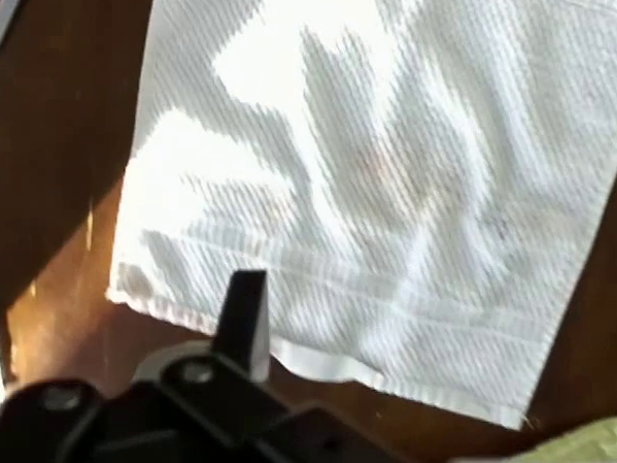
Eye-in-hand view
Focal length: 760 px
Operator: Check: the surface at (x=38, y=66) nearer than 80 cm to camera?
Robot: yes
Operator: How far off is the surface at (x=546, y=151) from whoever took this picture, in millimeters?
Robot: 442 mm
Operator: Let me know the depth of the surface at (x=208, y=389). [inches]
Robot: 4.4 in
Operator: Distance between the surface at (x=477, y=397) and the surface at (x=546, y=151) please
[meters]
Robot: 0.164 m
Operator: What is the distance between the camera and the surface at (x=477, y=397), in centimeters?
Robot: 48.6 cm
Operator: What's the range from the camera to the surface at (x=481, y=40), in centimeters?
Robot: 43.4 cm
